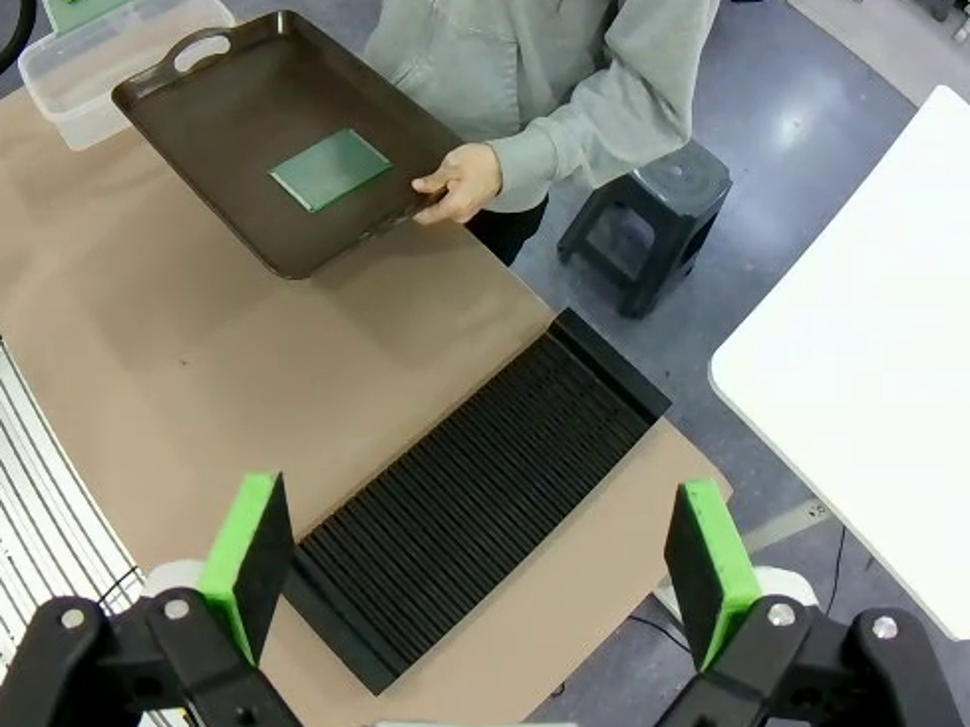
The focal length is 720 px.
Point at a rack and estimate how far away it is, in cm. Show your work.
Location: (470, 493)
Opposite edges: (421, 438), (528, 556)
Span in the image = √((528 − 421)² + (556 − 438)²) = 159 px
Real span ≈ 17.9 cm
Distance from the camera = focal length × real span / span in the image = 720 × 17.9 / 159 = 81.1 cm
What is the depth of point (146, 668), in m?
0.090
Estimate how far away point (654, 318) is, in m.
2.011
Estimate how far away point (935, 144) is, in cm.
127.0
